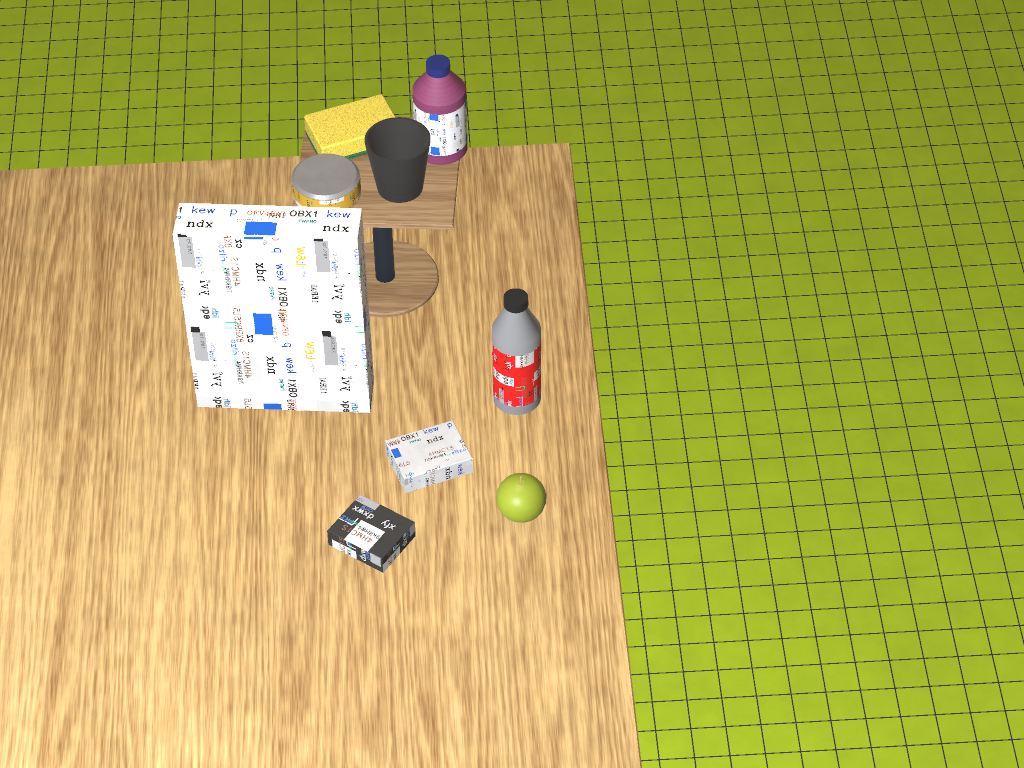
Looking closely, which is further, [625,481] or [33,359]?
[625,481]

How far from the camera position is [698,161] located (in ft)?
14.79

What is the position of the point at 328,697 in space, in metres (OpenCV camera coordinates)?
(-0.209, 0.357, 2.971)

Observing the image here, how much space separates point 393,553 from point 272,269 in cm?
36.7

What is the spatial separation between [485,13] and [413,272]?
4.803 ft

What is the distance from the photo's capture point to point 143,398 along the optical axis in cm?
329.1

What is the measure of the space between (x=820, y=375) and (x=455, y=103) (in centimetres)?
114.1

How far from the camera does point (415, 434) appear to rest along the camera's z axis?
320.9cm

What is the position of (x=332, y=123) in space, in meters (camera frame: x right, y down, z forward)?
(-0.227, -0.330, 3.299)

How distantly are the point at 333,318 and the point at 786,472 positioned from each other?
1103mm

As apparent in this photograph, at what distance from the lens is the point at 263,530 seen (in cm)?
314.1

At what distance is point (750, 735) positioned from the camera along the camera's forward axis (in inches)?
145.11

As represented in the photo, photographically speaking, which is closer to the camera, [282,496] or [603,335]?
[282,496]

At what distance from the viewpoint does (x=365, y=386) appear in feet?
10.61

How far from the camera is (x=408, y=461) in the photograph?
3179 mm

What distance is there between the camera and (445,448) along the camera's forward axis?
3193 mm

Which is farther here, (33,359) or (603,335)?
(603,335)

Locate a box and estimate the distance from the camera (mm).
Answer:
(429, 456), 3184 mm
